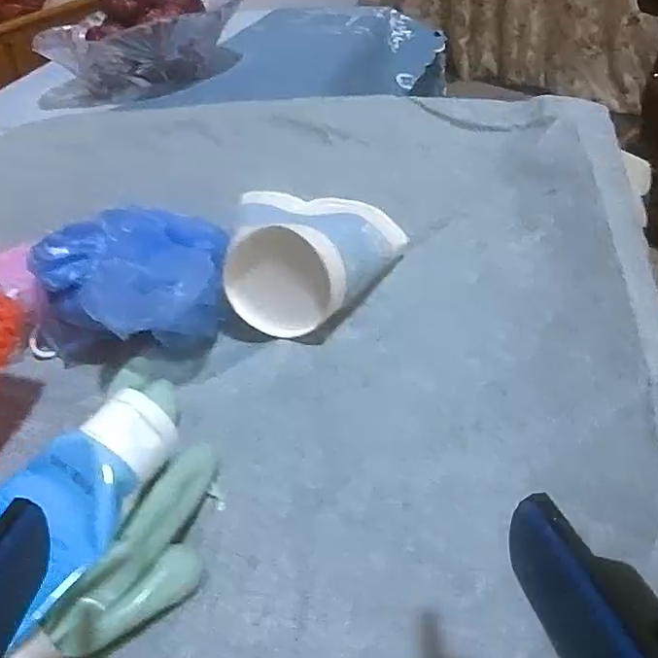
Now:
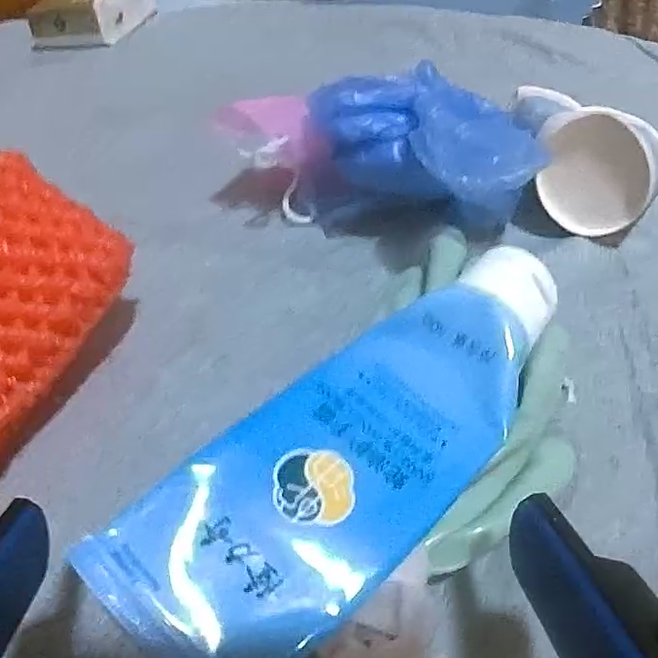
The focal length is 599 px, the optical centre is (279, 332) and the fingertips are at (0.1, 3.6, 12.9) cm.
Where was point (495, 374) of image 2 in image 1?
[96, 504]
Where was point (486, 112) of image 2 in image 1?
[188, 236]
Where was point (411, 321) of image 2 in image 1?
[45, 460]
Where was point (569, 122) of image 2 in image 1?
[244, 239]
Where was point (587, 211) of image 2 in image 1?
[284, 314]
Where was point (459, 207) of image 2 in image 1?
[154, 335]
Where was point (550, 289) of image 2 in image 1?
[162, 423]
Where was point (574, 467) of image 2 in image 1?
[199, 570]
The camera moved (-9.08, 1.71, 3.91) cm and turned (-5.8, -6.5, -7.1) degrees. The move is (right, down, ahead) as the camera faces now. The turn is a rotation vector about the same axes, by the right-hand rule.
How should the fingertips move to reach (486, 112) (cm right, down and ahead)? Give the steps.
In image 1: (188, 236)
Lens distortion: too large to triangulate
Estimated depth: about 21.5 cm
Right of the camera: about 8.2 cm
Down from the camera: about -8.7 cm
Offset = (right, down, depth) - fingertips = (8.2, -8.7, 21.5) - (0.1, 3.6, 12.9) = (8.1, -12.3, 8.6) cm
If I closed now, would that point be between the fingertips? no
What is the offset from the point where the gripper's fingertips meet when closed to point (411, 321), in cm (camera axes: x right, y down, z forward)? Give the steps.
In image 1: (45, 460)
Lens distortion: too large to triangulate
Estimated depth: about 15.0 cm
Right of the camera = (x - centre x) * depth / focal length = (411 - 279) * 15.0 / 599 = 3.3 cm
Down from the camera = (y - centre y) * depth / focal length = (321 - 332) * 15.0 / 599 = -0.3 cm
Offset = (right, down, depth) - fingertips = (3.3, -0.3, 15.0) - (0.1, 3.6, 12.9) = (3.2, -3.9, 2.1) cm
If I closed now, would that point be between the fingertips? no
